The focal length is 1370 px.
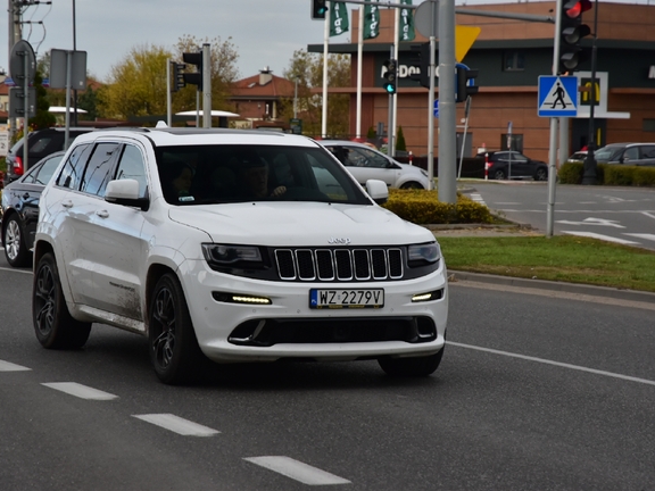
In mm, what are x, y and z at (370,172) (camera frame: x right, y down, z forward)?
(1093, -1881, 35132)

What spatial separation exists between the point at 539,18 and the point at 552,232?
7.70 metres

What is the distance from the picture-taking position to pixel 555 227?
1052 inches

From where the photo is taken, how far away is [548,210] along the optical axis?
21865mm

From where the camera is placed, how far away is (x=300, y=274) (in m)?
8.12

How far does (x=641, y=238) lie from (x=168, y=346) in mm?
17433

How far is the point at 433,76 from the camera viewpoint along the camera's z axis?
2969 cm

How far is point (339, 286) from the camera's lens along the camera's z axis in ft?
26.6

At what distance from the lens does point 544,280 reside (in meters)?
16.2

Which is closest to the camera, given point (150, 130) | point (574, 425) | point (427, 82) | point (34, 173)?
point (574, 425)

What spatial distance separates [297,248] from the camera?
26.7 feet

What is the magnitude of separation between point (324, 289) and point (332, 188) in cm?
170

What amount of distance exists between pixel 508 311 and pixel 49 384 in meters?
6.08

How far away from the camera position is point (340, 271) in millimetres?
8180

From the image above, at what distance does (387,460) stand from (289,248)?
6.68ft

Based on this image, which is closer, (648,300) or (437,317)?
(437,317)

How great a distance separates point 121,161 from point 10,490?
4.39 m

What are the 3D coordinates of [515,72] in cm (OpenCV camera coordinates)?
(1058, -975, 7706)

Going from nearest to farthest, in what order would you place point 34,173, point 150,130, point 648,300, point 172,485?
1. point 172,485
2. point 150,130
3. point 648,300
4. point 34,173

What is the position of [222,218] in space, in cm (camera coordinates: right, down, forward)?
(-65, -17, 848)

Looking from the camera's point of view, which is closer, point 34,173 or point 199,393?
point 199,393

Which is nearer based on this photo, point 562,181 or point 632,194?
point 632,194

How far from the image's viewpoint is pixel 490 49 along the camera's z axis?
77.0 m
